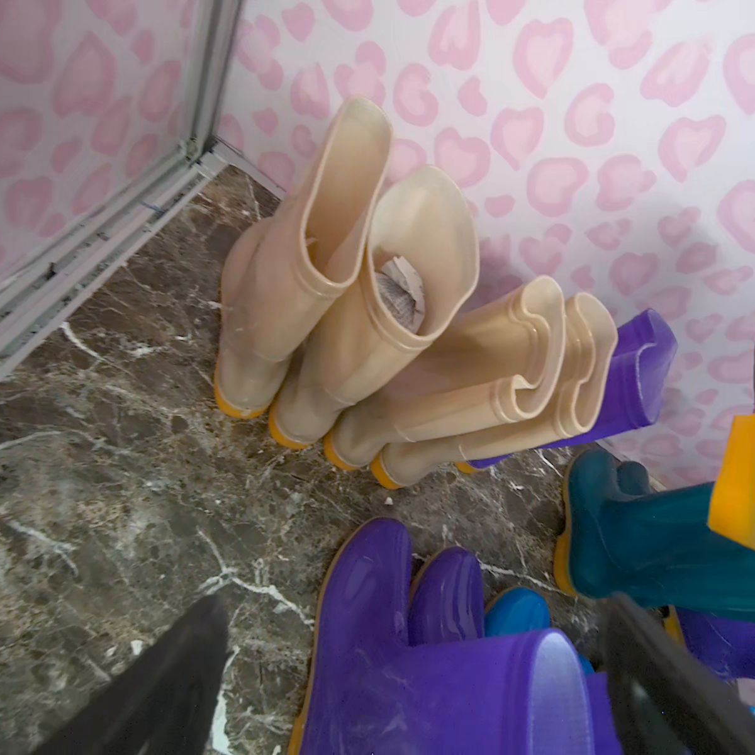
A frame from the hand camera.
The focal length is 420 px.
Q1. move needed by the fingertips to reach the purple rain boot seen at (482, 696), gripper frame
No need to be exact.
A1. Right: 4 cm, down: 15 cm and forward: 6 cm

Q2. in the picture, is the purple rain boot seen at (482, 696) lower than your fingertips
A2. Yes

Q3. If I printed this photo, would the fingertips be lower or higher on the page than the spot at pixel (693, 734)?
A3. Higher

